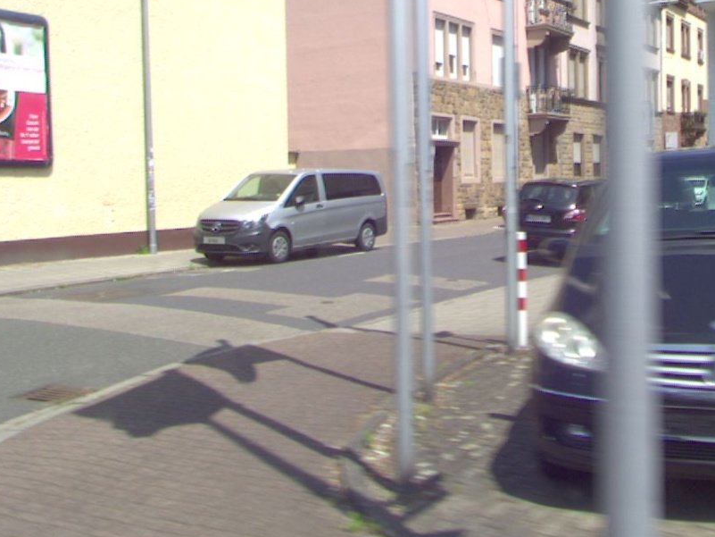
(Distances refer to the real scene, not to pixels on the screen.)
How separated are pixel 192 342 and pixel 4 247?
30.2 ft

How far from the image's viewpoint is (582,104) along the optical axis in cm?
3978

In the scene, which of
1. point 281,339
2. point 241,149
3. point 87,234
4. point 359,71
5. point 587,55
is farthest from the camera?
point 587,55

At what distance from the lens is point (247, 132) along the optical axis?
73.3ft

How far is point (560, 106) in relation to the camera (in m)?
37.5

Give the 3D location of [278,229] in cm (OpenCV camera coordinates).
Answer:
(-159, -78, 1817)

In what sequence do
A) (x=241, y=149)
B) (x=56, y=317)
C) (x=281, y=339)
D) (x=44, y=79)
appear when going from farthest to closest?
(x=241, y=149) > (x=44, y=79) > (x=56, y=317) > (x=281, y=339)

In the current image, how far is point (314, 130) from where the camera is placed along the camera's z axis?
31.6 metres

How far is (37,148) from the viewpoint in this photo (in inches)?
688

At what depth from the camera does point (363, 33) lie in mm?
30011

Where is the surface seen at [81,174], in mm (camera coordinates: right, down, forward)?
(-5632, -1881, 18416)

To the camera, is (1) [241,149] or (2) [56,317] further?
(1) [241,149]

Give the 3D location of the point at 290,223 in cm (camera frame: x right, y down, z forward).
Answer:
(-135, -89, 1809)

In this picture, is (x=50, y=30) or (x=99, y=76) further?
(x=99, y=76)

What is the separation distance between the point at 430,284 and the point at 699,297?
7.50 feet

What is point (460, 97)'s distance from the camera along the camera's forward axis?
3081 centimetres

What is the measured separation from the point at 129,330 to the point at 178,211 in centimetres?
1080

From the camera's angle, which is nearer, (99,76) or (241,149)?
(99,76)

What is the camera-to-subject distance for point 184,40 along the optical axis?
20495 millimetres

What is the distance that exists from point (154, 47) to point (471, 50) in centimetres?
1490

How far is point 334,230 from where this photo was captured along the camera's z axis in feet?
63.7

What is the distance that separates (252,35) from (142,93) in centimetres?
400

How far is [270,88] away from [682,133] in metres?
21.4
